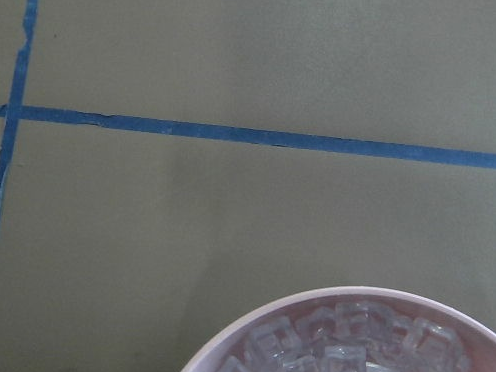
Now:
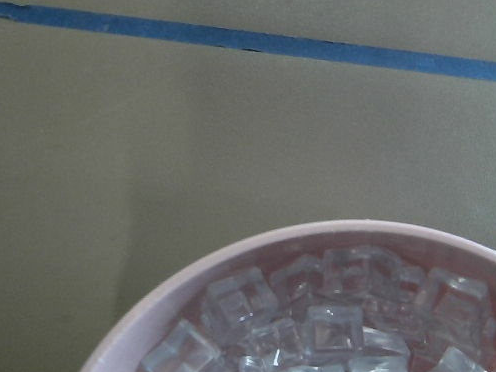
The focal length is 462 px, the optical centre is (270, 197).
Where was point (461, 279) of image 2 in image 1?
[437, 326]
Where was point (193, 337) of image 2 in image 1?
[239, 369]
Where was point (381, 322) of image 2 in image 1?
[382, 359]
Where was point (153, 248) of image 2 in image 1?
[204, 299]
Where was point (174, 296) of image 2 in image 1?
[229, 338]
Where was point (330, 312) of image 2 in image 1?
[342, 351]
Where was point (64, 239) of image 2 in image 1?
[136, 292]
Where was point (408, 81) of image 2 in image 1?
[401, 167]
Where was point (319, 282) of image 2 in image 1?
[332, 327]
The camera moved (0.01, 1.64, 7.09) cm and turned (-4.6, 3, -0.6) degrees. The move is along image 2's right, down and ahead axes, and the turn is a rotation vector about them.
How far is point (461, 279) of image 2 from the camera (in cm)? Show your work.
Match in image 1: (437, 326)
Lens distortion: small
Without the rotation = (437, 326) rotated by (4.6, -3, 0.6) degrees = (406, 287)
Parallax in x = 406 − 461 = -55 px
Pixels from centre = 406 − 270 = 136 px
Depth = (focal length × move right − pixels from centre × move ahead) ÷ parallax = (462 × 0.01 − 136 × 7.09) ÷ (-55) = (4.62 − 964.24) ÷ (-55) = -959.62 ÷ (-55) = 17.4 cm
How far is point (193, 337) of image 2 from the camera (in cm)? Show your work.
Match in image 1: (239, 369)
Lens distortion: small
Without the rotation = (239, 369) rotated by (4.6, -3, 0.6) degrees = (214, 328)
Parallax in x = 214 − 193 = 21 px
Pixels from centre = 214 − 270 = -56 px
Depth = (focal length × move right − pixels from centre × move ahead) ÷ parallax = (462 × 0.01 − (-56) × 7.09) ÷ 21 = (4.62 − (-397.04)) ÷ 21 = 401.66 ÷ 21 = 19.1 cm
